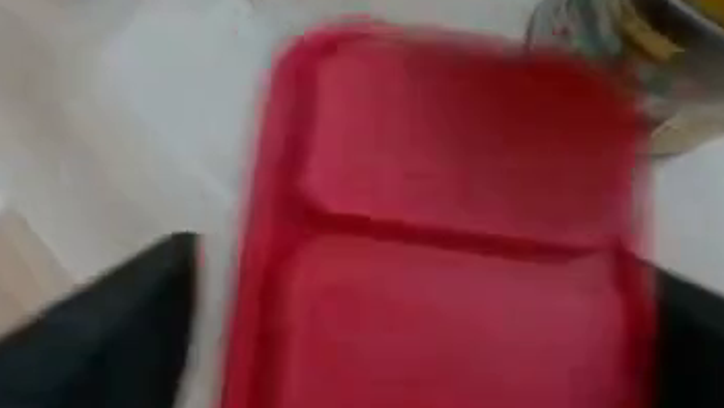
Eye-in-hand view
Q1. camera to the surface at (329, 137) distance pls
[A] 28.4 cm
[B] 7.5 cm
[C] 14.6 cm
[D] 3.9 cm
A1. B

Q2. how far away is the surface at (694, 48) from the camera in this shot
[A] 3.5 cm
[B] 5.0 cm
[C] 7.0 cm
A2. C

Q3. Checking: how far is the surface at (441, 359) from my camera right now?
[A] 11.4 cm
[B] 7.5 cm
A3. B

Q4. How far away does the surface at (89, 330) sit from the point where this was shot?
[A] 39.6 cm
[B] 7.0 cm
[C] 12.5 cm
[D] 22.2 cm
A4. B

